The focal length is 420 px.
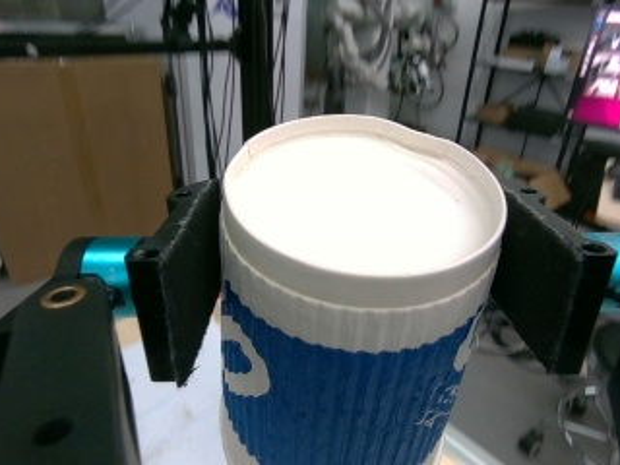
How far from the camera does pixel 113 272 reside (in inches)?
3.18

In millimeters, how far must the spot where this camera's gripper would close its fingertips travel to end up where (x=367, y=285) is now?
41

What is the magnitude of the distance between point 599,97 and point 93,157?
1911 mm

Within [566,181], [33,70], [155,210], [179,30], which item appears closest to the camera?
[179,30]

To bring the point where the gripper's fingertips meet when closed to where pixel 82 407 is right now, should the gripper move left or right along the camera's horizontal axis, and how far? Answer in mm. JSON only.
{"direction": "left", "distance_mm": 37}

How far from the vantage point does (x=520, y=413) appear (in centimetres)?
133.9

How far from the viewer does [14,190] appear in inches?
65.38

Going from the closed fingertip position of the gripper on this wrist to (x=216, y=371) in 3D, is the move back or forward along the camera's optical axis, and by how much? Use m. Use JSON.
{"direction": "forward", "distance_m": 0.497}

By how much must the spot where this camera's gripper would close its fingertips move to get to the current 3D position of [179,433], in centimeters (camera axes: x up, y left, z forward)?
(-24.0, 17.1, 40.7)

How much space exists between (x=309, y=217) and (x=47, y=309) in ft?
0.153

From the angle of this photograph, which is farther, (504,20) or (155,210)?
(504,20)

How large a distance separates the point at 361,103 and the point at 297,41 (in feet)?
3.535

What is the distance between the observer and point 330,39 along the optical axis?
9.252 ft

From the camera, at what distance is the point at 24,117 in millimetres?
1582

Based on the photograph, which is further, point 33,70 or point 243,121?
point 33,70

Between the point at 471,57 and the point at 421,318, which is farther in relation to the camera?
the point at 471,57

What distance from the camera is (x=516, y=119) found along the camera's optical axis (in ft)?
8.760

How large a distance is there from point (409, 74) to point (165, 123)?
1761mm

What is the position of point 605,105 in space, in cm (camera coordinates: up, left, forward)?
(41.4, -96.5, 134.5)

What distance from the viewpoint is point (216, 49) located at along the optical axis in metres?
1.264

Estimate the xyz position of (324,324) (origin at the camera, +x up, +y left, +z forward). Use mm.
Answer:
(-16, -3, 75)

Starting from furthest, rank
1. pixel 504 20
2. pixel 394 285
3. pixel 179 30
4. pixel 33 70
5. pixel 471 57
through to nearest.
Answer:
pixel 471 57 > pixel 504 20 > pixel 33 70 > pixel 179 30 > pixel 394 285

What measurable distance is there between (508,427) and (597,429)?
23.9cm

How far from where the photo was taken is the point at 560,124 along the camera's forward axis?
2.481m

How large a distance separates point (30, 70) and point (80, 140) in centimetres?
29.5

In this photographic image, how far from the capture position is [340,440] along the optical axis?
0.087 m

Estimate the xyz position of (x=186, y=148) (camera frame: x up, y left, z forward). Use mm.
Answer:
(404, 588, 2027)
